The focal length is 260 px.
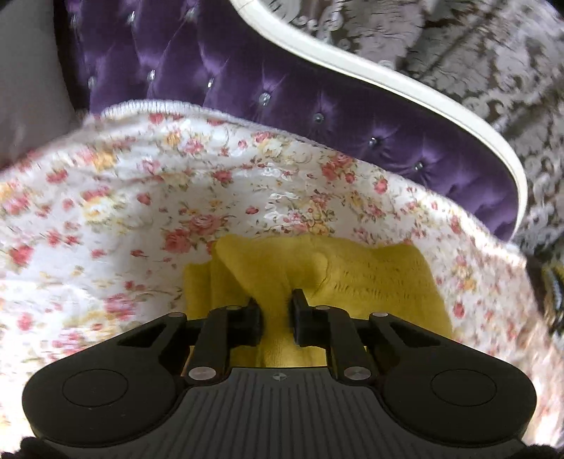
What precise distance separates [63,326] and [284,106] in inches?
15.35

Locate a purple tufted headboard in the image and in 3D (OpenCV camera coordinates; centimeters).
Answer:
(282, 106), at (0.7, -19.7, 37.2)

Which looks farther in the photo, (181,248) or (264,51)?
(264,51)

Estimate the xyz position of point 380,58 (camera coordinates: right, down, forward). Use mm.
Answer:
(167, -289, 335)

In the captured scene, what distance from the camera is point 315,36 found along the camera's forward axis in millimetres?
338

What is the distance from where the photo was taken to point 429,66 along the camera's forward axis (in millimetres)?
326

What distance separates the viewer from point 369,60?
33.3cm

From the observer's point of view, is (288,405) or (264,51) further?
(264,51)

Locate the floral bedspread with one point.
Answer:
[141,219]

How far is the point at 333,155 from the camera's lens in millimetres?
336

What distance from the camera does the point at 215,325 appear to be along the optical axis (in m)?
0.084

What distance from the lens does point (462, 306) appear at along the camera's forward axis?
0.265m

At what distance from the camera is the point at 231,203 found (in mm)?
247

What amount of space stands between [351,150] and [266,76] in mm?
177

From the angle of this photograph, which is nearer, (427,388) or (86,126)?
(427,388)

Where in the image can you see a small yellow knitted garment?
[370, 279]

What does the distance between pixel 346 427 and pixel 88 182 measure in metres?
0.272

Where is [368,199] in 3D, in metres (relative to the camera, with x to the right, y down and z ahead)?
(0.123, -0.047, 0.338)

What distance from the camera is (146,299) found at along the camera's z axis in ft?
0.535

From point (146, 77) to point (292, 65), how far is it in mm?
228
